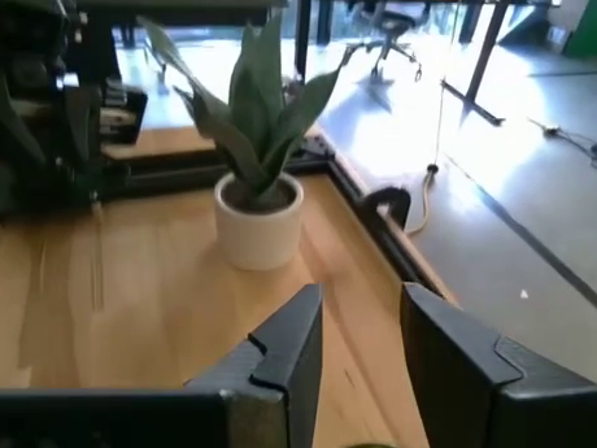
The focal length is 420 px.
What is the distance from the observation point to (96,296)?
1.412ft

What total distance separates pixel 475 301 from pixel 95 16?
1.505 meters

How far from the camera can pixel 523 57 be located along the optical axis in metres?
4.040

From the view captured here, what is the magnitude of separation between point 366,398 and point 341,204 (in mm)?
279

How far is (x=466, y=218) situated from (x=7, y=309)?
6.381ft

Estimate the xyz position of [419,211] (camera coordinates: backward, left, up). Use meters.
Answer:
(-2.034, -0.597, 0.063)

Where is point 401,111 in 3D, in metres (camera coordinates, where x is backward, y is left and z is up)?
(-2.901, -0.723, 0.785)

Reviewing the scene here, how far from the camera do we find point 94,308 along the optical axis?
0.419 metres

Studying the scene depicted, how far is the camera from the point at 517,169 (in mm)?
2399

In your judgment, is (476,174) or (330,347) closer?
(330,347)

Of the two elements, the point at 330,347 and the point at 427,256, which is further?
the point at 427,256

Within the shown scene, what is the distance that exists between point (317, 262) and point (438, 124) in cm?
258.9

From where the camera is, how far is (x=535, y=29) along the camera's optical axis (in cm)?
415.8

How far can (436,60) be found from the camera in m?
3.537

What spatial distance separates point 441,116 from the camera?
289.2 centimetres

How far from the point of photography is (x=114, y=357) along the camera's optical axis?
1.246 ft

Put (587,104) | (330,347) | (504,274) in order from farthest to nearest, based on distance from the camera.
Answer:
(587,104) > (504,274) > (330,347)

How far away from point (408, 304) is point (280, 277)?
375 mm

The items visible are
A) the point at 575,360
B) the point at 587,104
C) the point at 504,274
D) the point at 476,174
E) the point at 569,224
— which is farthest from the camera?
the point at 587,104

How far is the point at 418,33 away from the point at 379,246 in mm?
3597

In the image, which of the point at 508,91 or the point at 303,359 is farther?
the point at 508,91

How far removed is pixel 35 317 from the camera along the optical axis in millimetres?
407

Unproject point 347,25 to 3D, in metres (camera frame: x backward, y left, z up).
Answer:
(-3.517, -0.413, 1.663)
